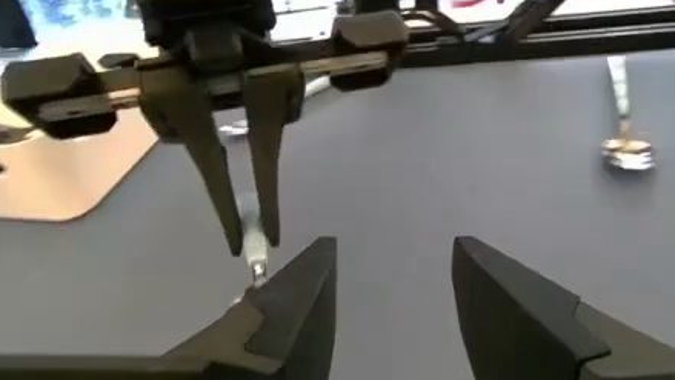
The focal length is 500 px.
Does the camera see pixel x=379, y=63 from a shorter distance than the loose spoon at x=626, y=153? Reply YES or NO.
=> YES
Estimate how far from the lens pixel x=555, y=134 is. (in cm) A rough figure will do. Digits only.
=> 40
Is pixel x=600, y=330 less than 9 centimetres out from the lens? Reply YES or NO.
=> YES
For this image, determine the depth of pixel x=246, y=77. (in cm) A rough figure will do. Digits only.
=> 21
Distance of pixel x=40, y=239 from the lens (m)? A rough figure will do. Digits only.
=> 0.40
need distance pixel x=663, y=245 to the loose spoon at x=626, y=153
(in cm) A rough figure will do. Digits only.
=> 9
